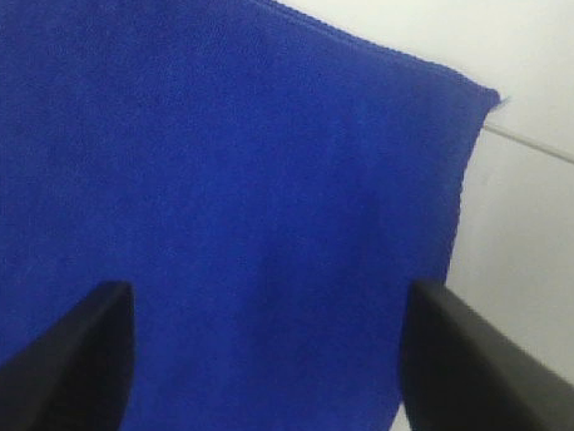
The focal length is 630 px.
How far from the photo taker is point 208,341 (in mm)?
214

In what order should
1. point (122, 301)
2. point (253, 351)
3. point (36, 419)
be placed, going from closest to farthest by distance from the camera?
point (36, 419) → point (122, 301) → point (253, 351)

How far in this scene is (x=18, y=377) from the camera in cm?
8.3

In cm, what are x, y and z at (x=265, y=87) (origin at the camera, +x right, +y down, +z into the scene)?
(-0.8, -4.8, 22.9)

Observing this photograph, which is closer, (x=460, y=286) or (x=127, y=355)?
(x=127, y=355)

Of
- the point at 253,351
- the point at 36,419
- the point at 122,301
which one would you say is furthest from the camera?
the point at 253,351

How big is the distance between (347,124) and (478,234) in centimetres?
6.0

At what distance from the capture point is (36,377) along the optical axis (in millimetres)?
83

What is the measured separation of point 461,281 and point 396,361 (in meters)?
0.036

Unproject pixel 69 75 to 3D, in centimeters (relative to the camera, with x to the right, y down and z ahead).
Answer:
(-8.1, -5.2, 22.7)

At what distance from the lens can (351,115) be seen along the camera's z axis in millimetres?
228

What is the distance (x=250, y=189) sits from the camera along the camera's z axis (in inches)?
8.76

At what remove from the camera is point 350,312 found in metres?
0.217

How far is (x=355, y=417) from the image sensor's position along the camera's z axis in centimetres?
21.2

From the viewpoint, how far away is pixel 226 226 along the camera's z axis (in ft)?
0.722

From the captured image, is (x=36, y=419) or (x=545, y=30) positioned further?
(x=545, y=30)

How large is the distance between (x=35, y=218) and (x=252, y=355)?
0.089m

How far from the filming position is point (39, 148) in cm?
22.3

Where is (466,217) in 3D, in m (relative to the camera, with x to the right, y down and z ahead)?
(0.063, 0.000, 0.225)

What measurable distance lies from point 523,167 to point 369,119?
0.189ft

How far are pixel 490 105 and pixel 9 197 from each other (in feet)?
0.579

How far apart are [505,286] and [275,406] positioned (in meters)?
0.088

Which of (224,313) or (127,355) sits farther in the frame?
(224,313)
